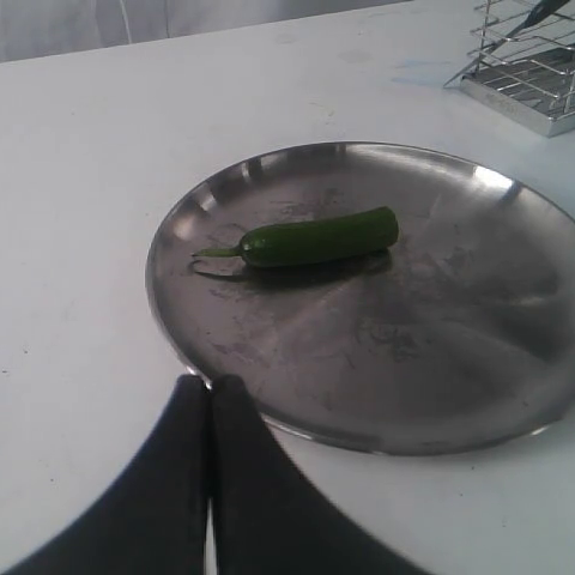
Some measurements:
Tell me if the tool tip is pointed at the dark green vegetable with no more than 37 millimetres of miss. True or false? false
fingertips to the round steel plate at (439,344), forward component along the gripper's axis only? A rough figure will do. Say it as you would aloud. one hundred seventy-six millimetres
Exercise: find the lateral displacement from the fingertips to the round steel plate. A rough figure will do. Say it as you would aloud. right one hundred twenty-three millimetres
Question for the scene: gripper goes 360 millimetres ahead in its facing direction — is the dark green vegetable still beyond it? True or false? false
